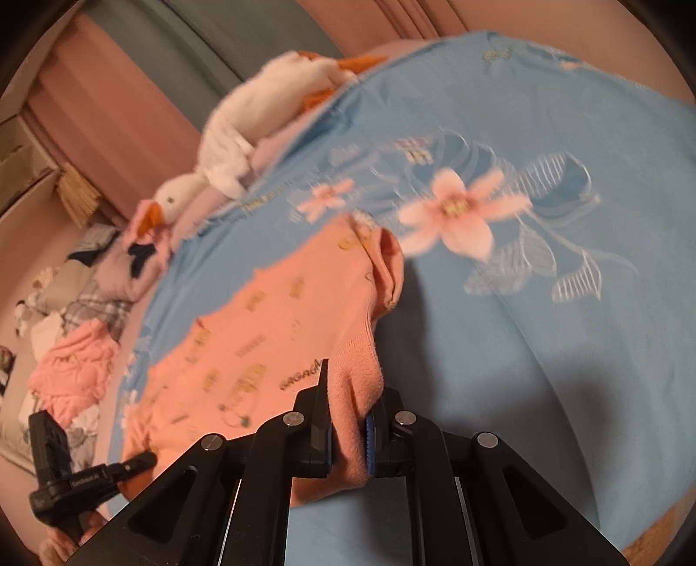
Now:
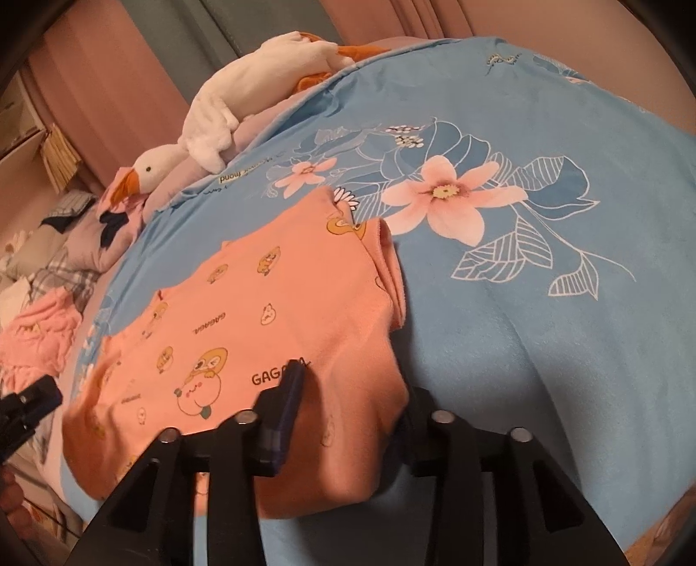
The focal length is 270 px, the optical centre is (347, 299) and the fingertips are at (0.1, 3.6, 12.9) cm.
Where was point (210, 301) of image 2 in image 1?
[249, 326]
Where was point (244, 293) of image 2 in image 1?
[281, 317]
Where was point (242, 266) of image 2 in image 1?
[277, 292]
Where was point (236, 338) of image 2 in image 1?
[274, 355]
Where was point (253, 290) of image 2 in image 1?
[289, 313]
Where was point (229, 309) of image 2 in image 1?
[268, 332]
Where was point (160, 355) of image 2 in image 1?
[206, 378]
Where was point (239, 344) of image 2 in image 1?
[277, 360]
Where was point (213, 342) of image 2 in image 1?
[253, 361]
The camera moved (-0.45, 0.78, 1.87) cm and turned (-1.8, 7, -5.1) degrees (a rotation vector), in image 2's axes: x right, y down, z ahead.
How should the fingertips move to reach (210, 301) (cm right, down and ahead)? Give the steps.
In image 1: (249, 326)
Lens distortion: small
Without the rotation = (249, 326) rotated by (1.8, -7, 5.1) degrees = (208, 308)
Parallax in y = 308 - 301 = 7 px, too small to triangulate
Depth ≈ 19.5 cm
Right of the camera ≈ -10.9 cm
Down from the camera ≈ 0.2 cm
From the fingertips = (right, down, depth) - fingertips = (-10.9, 0.2, 19.5) - (0.1, 3.6, 12.9) = (-11.0, -3.4, 6.6) cm
Is that point where the fingertips would close? no
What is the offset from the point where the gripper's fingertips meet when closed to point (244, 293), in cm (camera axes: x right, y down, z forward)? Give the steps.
In image 1: (281, 317)
Lens distortion: too large to triangulate
Depth ≈ 17.7 cm
Right of the camera ≈ -7.1 cm
Down from the camera ≈ -0.4 cm
From the fingertips = (right, down, depth) - fingertips = (-7.1, -0.4, 17.7) - (0.1, 3.6, 12.9) = (-7.2, -4.0, 4.8) cm
Is that point where the fingertips would close? no
